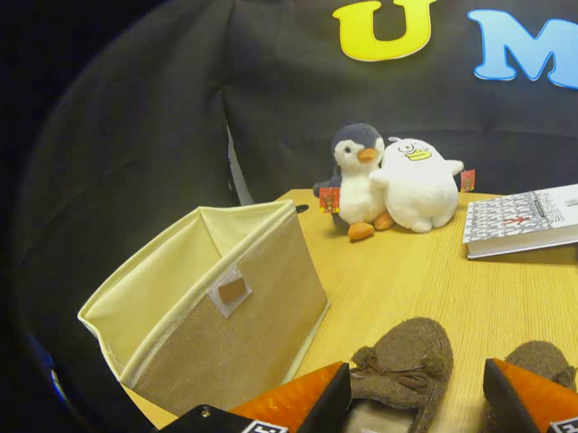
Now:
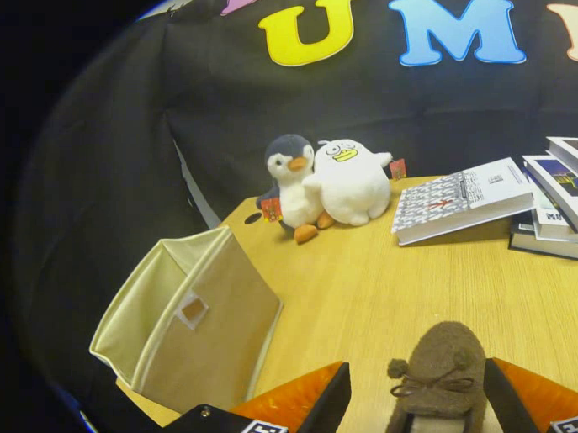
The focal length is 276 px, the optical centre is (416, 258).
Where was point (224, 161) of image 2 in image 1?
[275, 149]
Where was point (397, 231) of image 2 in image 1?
[469, 242]
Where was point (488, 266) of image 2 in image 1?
[561, 290]
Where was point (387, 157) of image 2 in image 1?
[458, 165]
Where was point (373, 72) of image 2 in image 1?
[446, 80]
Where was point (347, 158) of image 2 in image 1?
[420, 158]
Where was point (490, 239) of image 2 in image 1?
[560, 263]
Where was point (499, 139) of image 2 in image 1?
[564, 165]
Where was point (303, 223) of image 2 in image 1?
[360, 220]
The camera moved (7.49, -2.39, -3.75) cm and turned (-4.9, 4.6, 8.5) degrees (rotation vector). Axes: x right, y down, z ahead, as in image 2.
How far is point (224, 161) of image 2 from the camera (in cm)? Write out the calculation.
Match in image 1: (275, 149)
Lens distortion: too large to triangulate
Estimated depth ≈ 78.4 cm
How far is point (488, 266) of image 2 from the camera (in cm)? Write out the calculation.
Match in image 1: (561, 290)
Lens distortion: too large to triangulate
Estimated depth ≈ 41.6 cm
